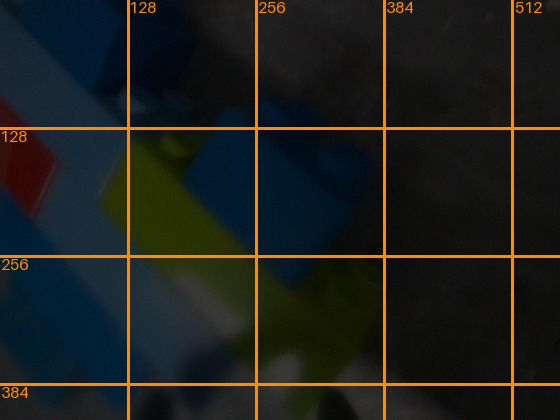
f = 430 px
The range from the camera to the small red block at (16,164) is 11.1 centimetres.
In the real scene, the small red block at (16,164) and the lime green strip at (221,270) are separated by 6.6 centimetres, point to point.
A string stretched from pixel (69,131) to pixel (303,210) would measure 6.1 centimetres.
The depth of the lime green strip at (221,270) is 9.0 centimetres.
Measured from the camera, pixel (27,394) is 17.4 centimetres away.
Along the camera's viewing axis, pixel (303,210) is 8.3 centimetres out.
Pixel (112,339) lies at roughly 10.9 centimetres from the camera.
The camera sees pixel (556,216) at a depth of 9.5 centimetres.
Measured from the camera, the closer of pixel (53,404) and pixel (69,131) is pixel (69,131).
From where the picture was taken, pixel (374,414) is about 11.8 centimetres away.
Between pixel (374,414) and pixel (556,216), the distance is 6.2 centimetres.
